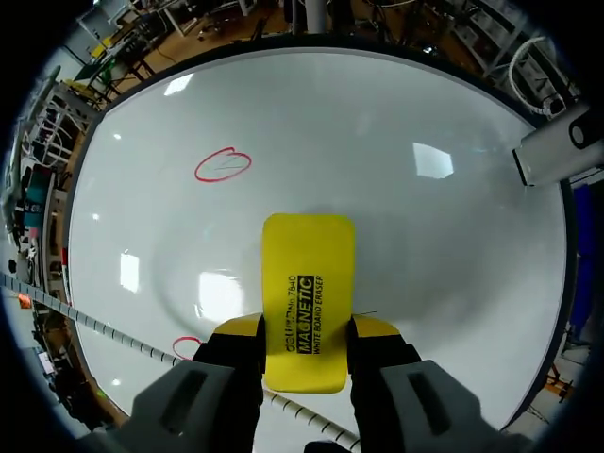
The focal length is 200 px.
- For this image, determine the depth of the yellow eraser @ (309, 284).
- 92 mm
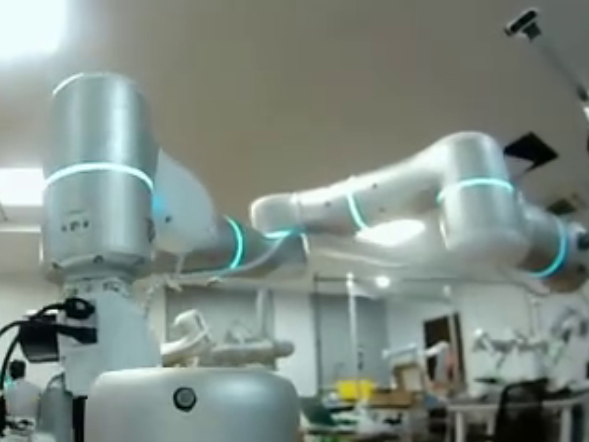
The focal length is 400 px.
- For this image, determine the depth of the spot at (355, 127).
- 2741 mm
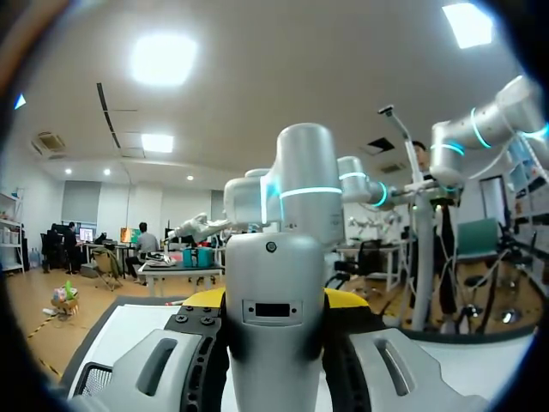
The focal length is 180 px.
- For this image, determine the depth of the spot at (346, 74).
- 1436 mm
